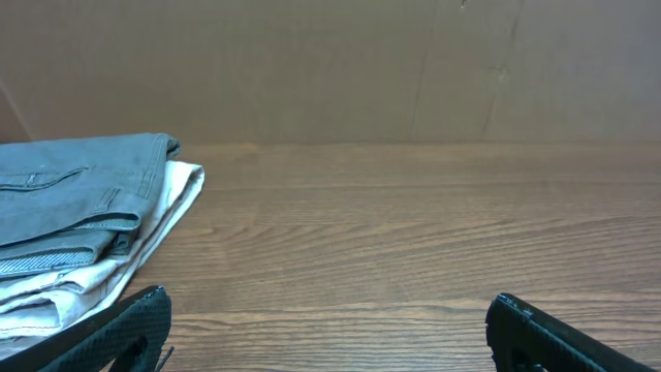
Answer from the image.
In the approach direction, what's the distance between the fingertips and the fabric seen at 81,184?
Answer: Around 8.5 in.
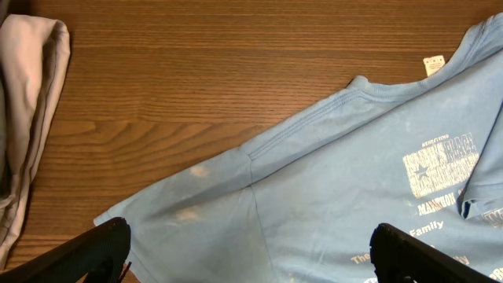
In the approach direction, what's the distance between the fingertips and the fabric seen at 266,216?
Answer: Around 5.7 in.
